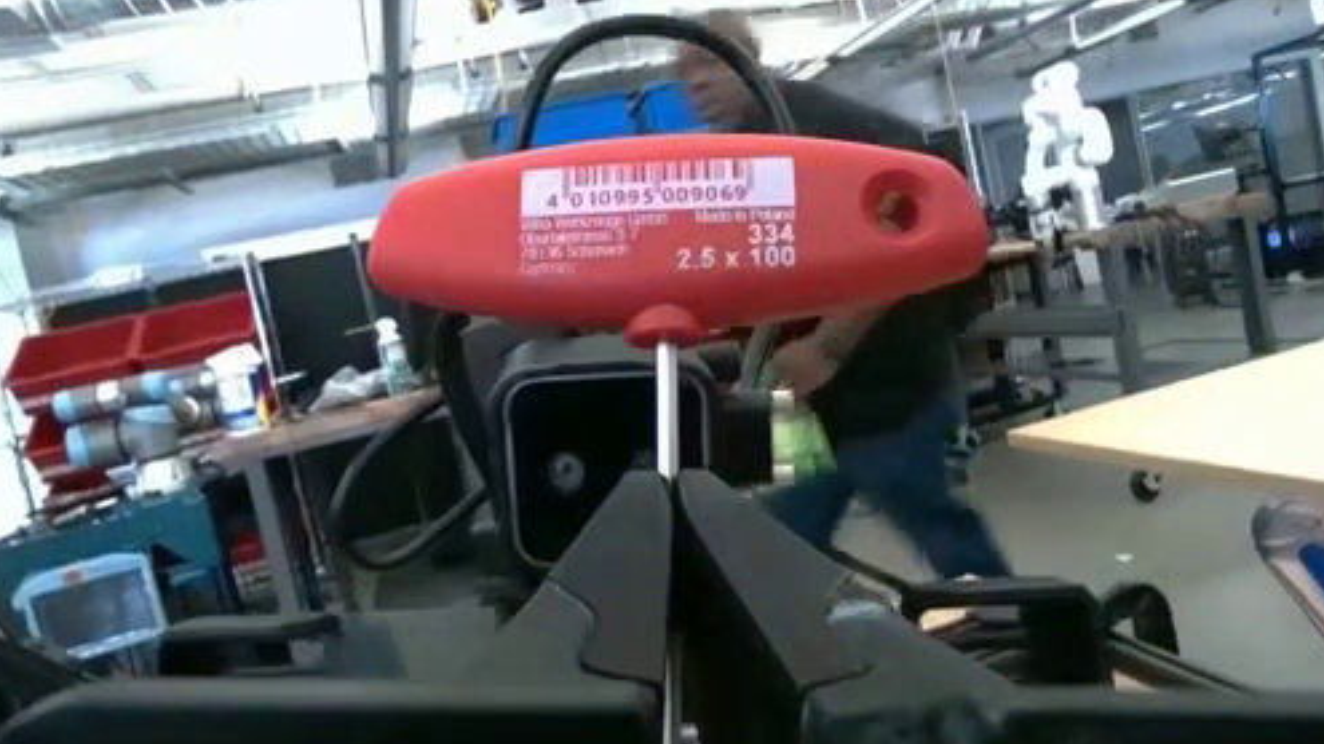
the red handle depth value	10.8 centimetres.
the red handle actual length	7.9 centimetres.
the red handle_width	2.6 centimetres.
